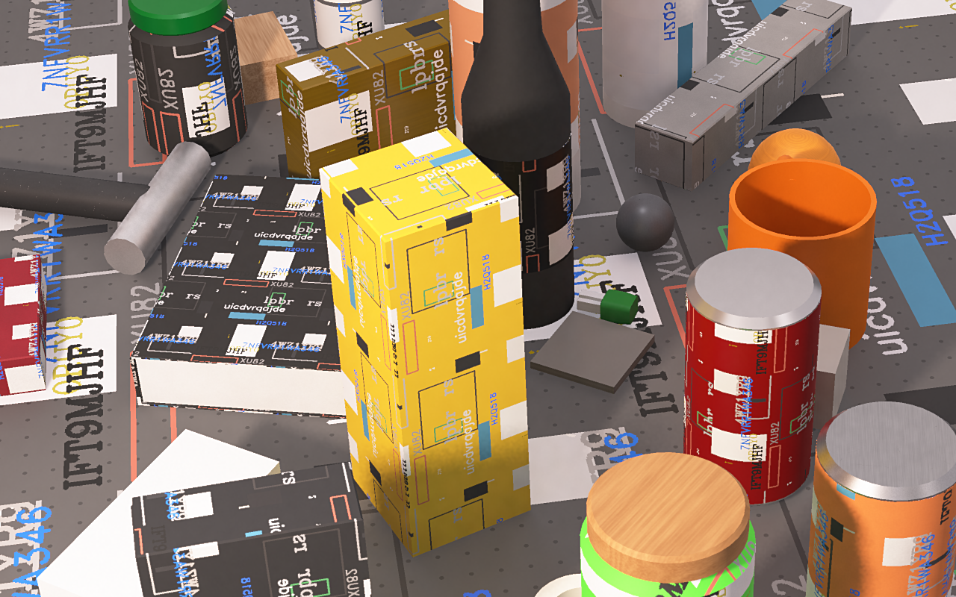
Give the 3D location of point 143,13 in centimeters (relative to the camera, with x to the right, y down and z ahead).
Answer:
(-20.9, -17.8, 129.4)

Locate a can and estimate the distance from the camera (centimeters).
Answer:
(752, 369), 100.5 centimeters

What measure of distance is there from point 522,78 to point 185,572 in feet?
1.249

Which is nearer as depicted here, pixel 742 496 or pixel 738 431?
pixel 742 496

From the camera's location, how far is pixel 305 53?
1.460 metres

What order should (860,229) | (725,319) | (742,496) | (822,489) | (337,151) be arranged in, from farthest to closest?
(337,151) → (860,229) → (725,319) → (822,489) → (742,496)

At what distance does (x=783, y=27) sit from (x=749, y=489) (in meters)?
0.438

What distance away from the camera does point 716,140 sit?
4.270 ft

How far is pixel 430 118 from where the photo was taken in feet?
4.283

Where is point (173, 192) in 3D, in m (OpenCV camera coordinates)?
(-0.189, -0.066, 1.284)

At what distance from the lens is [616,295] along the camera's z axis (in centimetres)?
119.1

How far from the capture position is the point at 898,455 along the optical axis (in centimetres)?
90.8

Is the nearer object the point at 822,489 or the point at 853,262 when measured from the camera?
the point at 822,489

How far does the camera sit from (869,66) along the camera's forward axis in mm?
1410

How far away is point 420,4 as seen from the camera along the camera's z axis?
59.41 inches

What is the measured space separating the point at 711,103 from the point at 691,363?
0.324 meters

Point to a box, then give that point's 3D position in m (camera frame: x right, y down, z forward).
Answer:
(741, 92), at (0.168, -0.132, 1.319)

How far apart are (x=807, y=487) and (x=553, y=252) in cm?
20.2

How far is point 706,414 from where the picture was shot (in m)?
1.036
